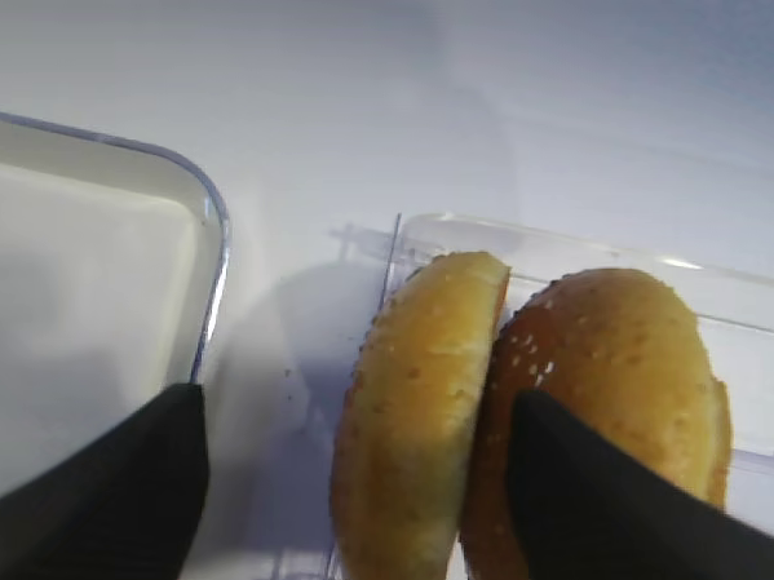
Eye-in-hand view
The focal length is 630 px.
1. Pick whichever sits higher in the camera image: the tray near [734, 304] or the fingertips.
the tray near [734, 304]
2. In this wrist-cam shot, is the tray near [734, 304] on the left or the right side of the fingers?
right
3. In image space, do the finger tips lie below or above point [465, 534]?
above
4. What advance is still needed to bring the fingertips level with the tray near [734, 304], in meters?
0.101 meters
